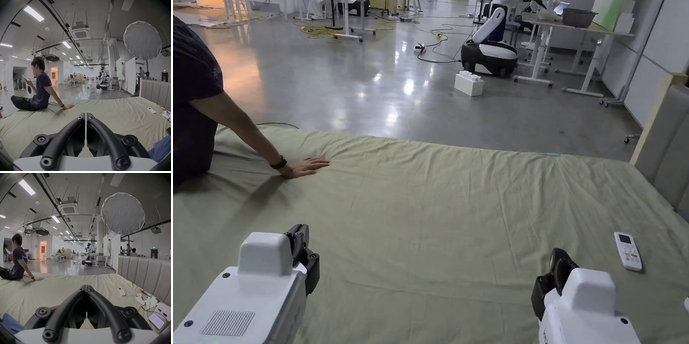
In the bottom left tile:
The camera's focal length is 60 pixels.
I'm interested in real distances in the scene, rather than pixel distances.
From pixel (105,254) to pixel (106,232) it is 3.17 metres.
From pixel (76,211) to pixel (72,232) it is 4.71 metres.
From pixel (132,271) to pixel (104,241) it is 4.15 metres.
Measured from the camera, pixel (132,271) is 0.67 metres away.
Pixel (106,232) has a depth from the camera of 5.97 metres.
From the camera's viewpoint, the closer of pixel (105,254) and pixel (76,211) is pixel (76,211).
